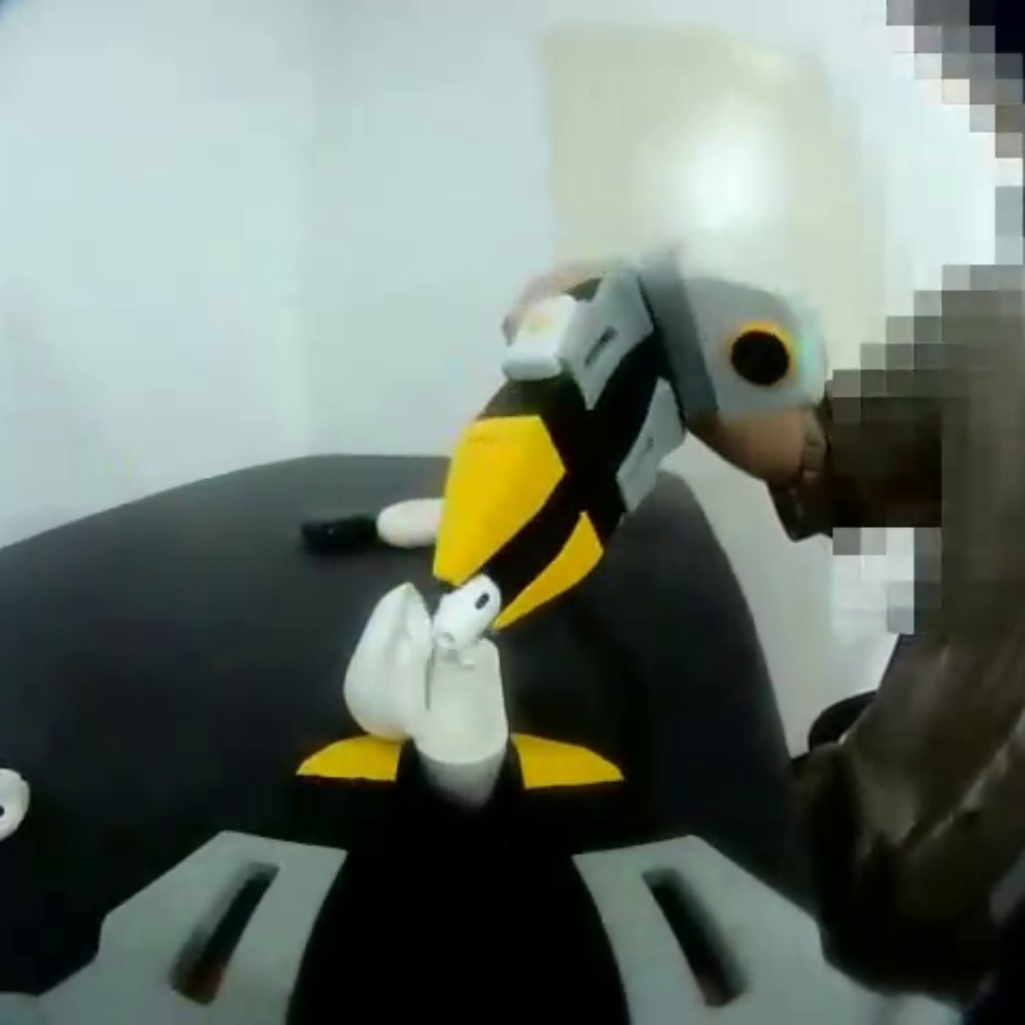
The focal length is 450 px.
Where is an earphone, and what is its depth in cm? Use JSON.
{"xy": [466, 611], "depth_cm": 11.6}
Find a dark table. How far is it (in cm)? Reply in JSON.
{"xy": [150, 618], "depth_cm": 20.6}
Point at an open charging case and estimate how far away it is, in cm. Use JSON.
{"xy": [417, 688], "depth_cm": 10.0}
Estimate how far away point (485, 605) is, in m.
0.120
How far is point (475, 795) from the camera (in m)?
0.088
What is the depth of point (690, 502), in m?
0.443
